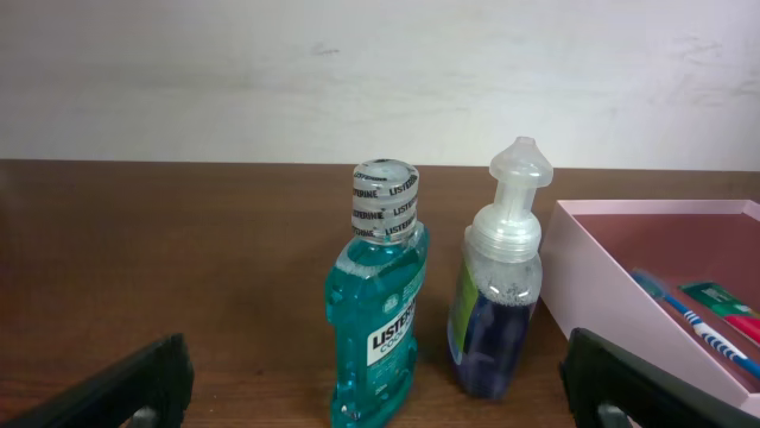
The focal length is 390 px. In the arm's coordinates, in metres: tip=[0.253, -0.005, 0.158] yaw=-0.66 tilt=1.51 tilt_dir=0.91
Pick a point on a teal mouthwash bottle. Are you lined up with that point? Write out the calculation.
Teal mouthwash bottle: pixel (373, 284)
Spot straight below the gripper: below the picture
Error right in the picture ~ -0.001 m
Error up in the picture ~ 0.074 m
Picture right, in the arm's axes = (cos(yaw), sin(yaw)) = (cos(-0.66), sin(-0.66)) = (0.790, -0.613)
Picture up, in the arm's axes = (-sin(yaw), cos(yaw)) = (0.613, 0.790)
Move = error right * picture right + error up * picture up = -0.001 * (0.790, -0.613) + 0.074 * (0.613, 0.790) = (0.045, 0.059) m
Target = tip + move = (0.253, -0.005) + (0.045, 0.059) = (0.298, 0.054) m
Distance to move = sqrt(0.045**2 + 0.059**2) = 0.074 m
Lined up (within 0.02 m)? 0.074 >= 0.02, so no
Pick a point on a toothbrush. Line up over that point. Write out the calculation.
Toothbrush: pixel (727, 346)
Spot straight below the gripper: below the picture
Error right in the picture ~ 0.292 m
Error up in the picture ~ 0.153 m
Picture right, in the arm's axes = (cos(yaw), sin(yaw)) = (cos(-0.66), sin(-0.66)) = (0.790, -0.613)
Picture up, in the arm's axes = (-sin(yaw), cos(yaw)) = (0.613, 0.790)
Move = error right * picture right + error up * picture up = 0.292 * (0.790, -0.613) + 0.153 * (0.613, 0.790) = (0.324, -0.058) m
Target = tip + move = (0.253, -0.005) + (0.324, -0.058) = (0.577, -0.063) m
Distance to move = sqrt(0.324**2 + (-0.058)**2) = 0.329 m
Lined up before the move (within 0.02 m)? 0.329 >= 0.02, so no
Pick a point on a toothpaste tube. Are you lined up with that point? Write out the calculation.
Toothpaste tube: pixel (708, 293)
Spot straight below the gripper: below the picture
Error right in the picture ~ 0.327 m
Error up in the picture ~ 0.221 m
Picture right, in the arm's axes = (cos(yaw), sin(yaw)) = (cos(-0.66), sin(-0.66)) = (0.790, -0.613)
Picture up, in the arm's axes = (-sin(yaw), cos(yaw)) = (0.613, 0.790)
Move = error right * picture right + error up * picture up = 0.327 * (0.790, -0.613) + 0.221 * (0.613, 0.790) = (0.394, -0.026) m
Target = tip + move = (0.253, -0.005) + (0.394, -0.026) = (0.647, -0.031) m
Distance to move = sqrt(0.394**2 + (-0.026)**2) = 0.395 m
Lined up (within 0.02 m)? 0.395 >= 0.02, so no
